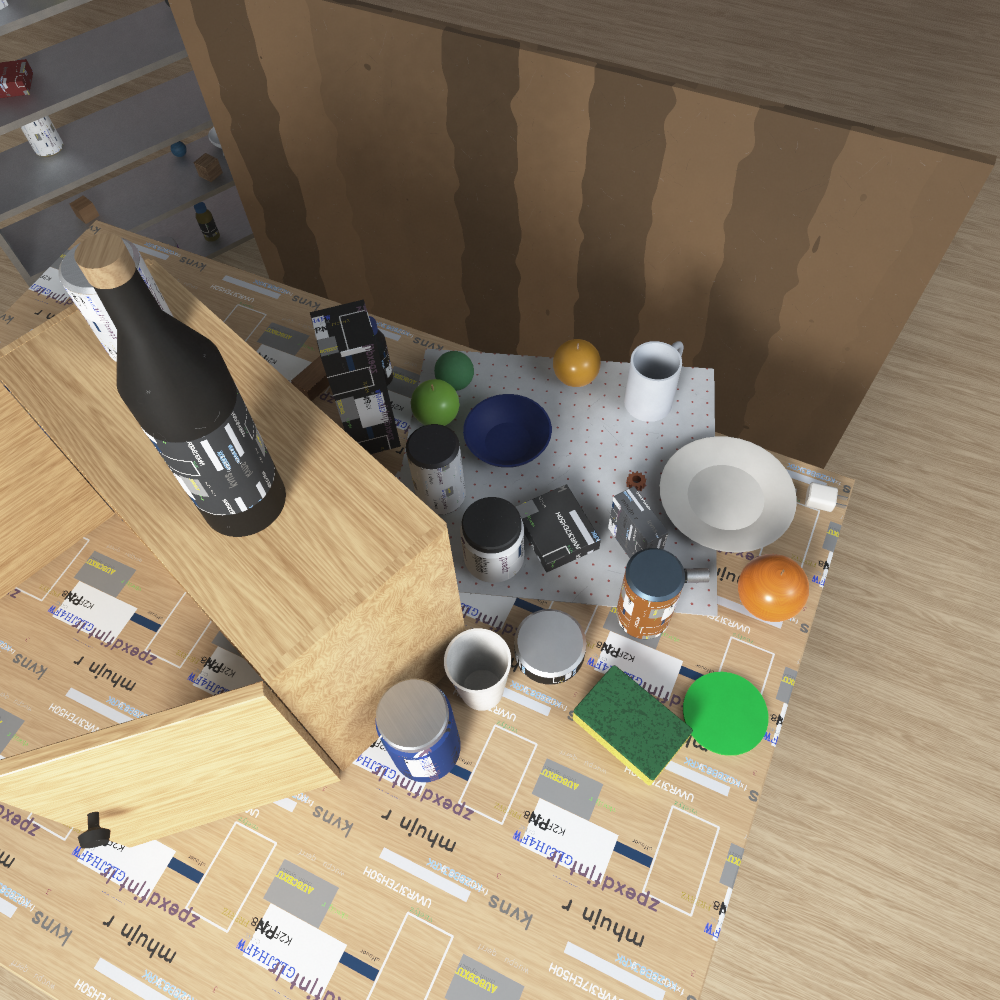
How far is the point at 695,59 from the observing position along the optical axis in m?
2.670

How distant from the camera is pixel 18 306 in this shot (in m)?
1.336

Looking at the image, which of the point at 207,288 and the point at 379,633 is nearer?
the point at 379,633

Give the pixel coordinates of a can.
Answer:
(649, 592)

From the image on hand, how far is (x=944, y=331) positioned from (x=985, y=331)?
0.325 feet

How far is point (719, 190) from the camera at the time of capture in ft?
4.128

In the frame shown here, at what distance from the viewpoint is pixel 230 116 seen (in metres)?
1.586

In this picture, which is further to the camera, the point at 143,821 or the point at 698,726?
the point at 698,726

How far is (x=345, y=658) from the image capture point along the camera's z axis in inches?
30.14

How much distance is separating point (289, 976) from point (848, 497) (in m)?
0.871

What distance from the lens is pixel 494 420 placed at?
3.888 ft

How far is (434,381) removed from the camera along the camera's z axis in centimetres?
115.9

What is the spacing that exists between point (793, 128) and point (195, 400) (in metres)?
0.916

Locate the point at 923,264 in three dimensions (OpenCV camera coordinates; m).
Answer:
(0.607, -0.338, 1.212)

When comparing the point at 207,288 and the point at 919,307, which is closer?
the point at 207,288

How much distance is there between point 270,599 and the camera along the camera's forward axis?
722 mm

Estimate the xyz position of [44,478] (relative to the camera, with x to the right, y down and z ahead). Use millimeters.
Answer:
(-545, -26, 1011)

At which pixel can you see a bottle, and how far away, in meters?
(184, 398), 0.591 meters

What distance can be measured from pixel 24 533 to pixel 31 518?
0.076ft
